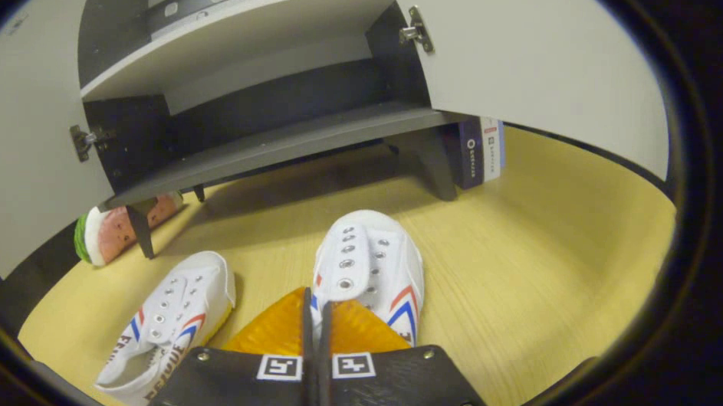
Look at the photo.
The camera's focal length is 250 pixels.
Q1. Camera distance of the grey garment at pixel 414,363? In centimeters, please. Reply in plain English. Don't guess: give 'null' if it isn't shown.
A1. null

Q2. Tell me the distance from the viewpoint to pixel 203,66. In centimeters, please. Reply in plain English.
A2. The camera sees pixel 203,66 at a depth of 30.2 cm.

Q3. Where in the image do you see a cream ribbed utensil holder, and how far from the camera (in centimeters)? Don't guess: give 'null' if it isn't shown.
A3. null

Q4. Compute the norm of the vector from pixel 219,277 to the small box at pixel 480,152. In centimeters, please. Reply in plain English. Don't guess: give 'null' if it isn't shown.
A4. The distance separating pixel 219,277 and the small box at pixel 480,152 is roughly 35.4 cm.

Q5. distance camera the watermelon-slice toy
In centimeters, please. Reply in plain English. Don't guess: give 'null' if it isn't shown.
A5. In camera coordinates, the watermelon-slice toy has a depth of 27.8 cm.

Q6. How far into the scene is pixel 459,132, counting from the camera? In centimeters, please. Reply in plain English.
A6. The photo places pixel 459,132 at a depth of 29.3 cm.

